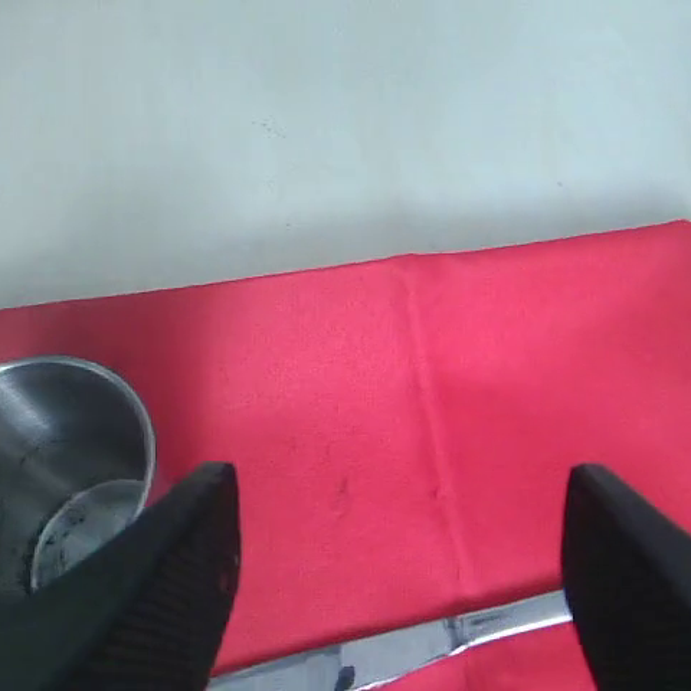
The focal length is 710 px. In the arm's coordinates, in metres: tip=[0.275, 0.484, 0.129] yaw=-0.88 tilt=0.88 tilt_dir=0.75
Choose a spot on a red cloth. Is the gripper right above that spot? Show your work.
Red cloth: pixel (403, 406)
Going straight down, the gripper lands at: (421, 623)
Error right in the picture ≈ -0.006 m
Error up in the picture ≈ 0.080 m
Picture right, in the arm's axes = (cos(yaw), sin(yaw)) = (cos(-0.88), sin(-0.88)) = (0.637, -0.771)
Picture up, in the arm's axes = (-sin(yaw), cos(yaw)) = (0.771, 0.637)
Move = error right · picture right + error up · picture up = -0.006 · (0.637, -0.771) + 0.080 · (0.771, 0.637) = (0.058, 0.056) m
Goal = tip + move = (0.275, 0.484) + (0.058, 0.056) = (0.333, 0.540) m
Distance to move = √(0.058² + 0.056²) = 0.081 m
Lined up (within 0.02 m)? 0.081 ≥ 0.02, so no
